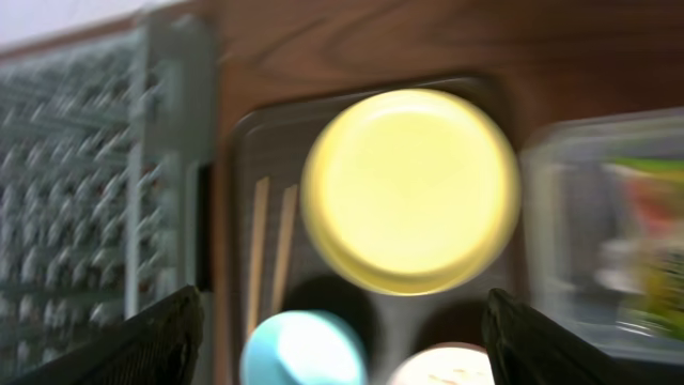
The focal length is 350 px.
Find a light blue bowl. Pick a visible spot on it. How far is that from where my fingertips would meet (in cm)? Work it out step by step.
Where the fingertips would meet: at (338, 318), depth ≈ 9.5 cm
Light blue bowl: at (302, 351), depth ≈ 35.6 cm
Ahead = object depth - fingertip depth = 35.6 - 9.5 = 26.1 cm
Right of the fingertips ≈ -3.7 cm
Down from the fingertips ≈ 13.1 cm
Distance = √(ahead² + right² + down²) = √(26.1² + (-3.7)² + 13.1²) = 29.4 cm
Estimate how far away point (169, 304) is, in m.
0.081
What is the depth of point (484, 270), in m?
0.303
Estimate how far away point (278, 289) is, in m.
0.370
